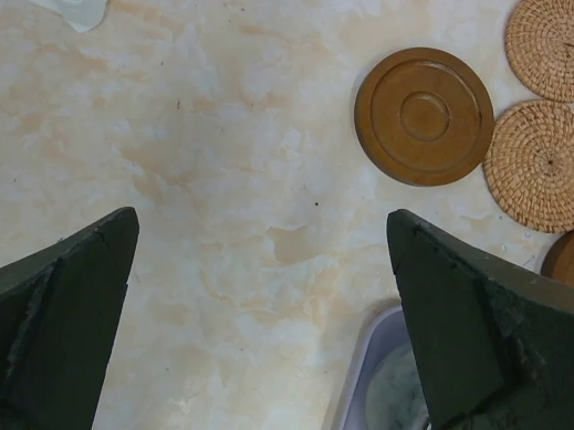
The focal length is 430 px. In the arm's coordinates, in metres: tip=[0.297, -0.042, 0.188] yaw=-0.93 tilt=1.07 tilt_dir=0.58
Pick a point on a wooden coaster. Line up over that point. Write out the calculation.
Wooden coaster: pixel (425, 121)
Going straight down, the gripper lands at: (241, 236)
Gap right in the picture ≈ 0.142 m
Gap up in the picture ≈ 0.089 m
Picture right, in the arm's axes = (cos(yaw), sin(yaw)) = (cos(-0.93), sin(-0.93)) = (0.598, -0.802)
Picture up, in the arm's axes = (-sin(yaw), cos(yaw)) = (0.802, 0.598)
Move = gap right × picture right + gap up × picture up = 0.142 × (0.598, -0.802) + 0.089 × (0.802, 0.598) = (0.156, -0.061) m
Goal = tip + move = (0.297, -0.042) + (0.156, -0.061) = (0.453, -0.103) m
Length of the move = √(0.156² + (-0.061)²) = 0.168 m
Lined up to begin with (within 0.02 m)? 0.168 ≥ 0.02, so no
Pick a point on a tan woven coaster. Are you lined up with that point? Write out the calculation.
Tan woven coaster: pixel (545, 165)
Going straight down, the gripper lands at: (241, 236)
Gap right in the picture ≈ 0.242 m
Gap up in the picture ≈ 0.055 m
Picture right, in the arm's axes = (cos(yaw), sin(yaw)) = (cos(-0.93), sin(-0.93)) = (0.598, -0.802)
Picture up, in the arm's axes = (-sin(yaw), cos(yaw)) = (0.802, 0.598)
Move = gap right × picture right + gap up × picture up = 0.242 × (0.598, -0.802) + 0.055 × (0.802, 0.598) = (0.189, -0.161) m
Goal = tip + move = (0.297, -0.042) + (0.189, -0.161) = (0.486, -0.203) m
Length of the move = √(0.189² + (-0.161)²) = 0.248 m
Lined up (within 0.02 m)? 0.248 ≥ 0.02, so no
